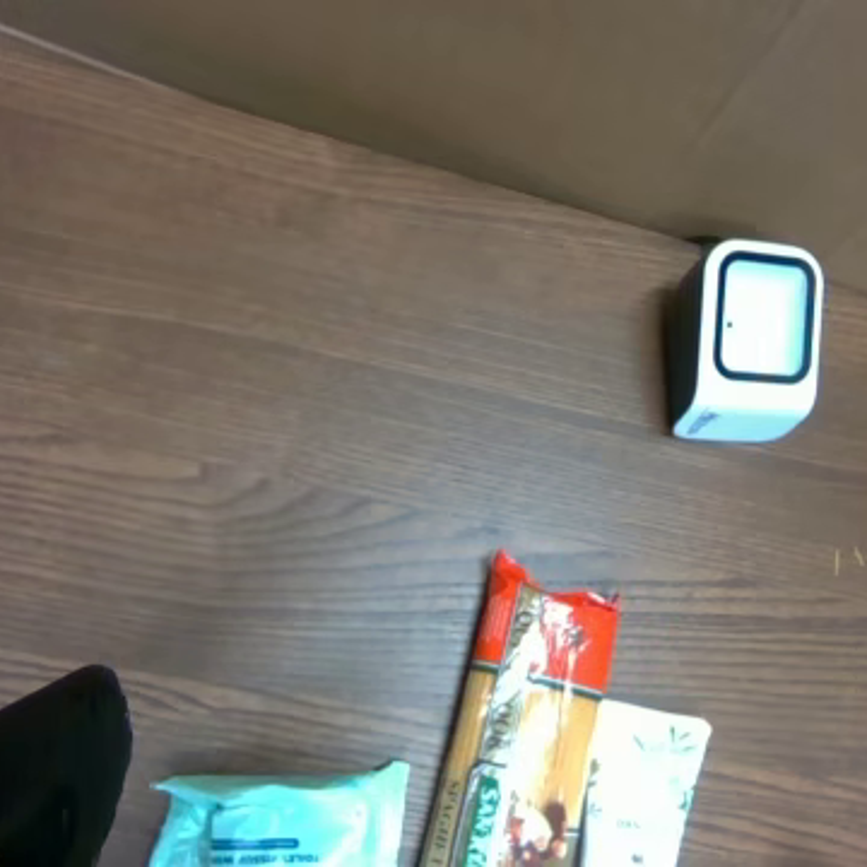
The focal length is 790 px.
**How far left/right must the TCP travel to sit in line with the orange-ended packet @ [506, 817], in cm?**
It comes to 1.2 cm to the left.

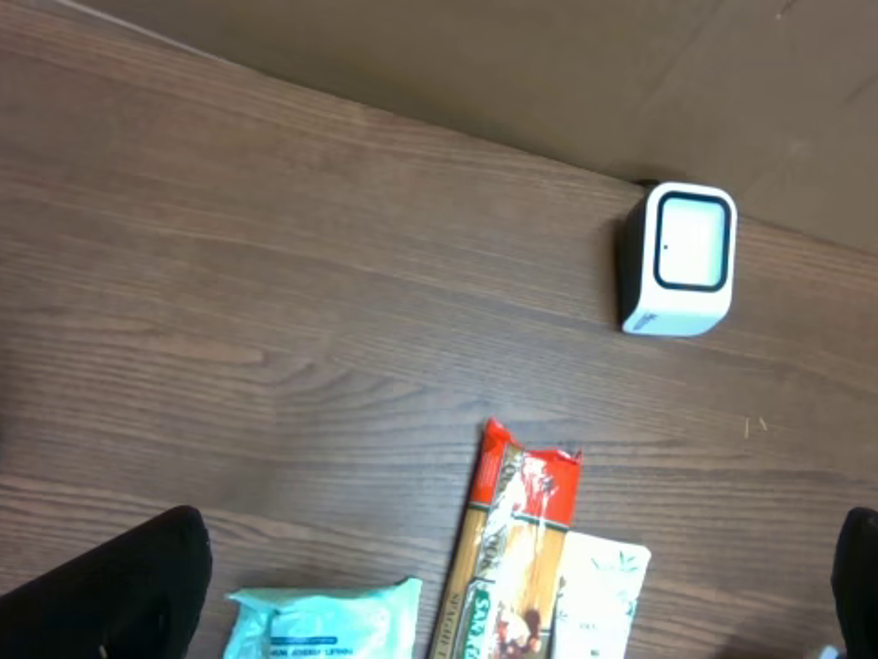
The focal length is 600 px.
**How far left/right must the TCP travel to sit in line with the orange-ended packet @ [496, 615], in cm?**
It comes to 1.2 cm to the left.

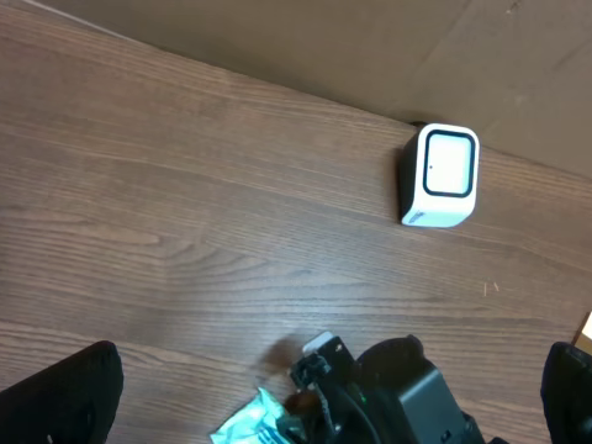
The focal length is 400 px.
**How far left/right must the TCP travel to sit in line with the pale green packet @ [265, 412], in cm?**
It comes to 6.9 cm to the left.

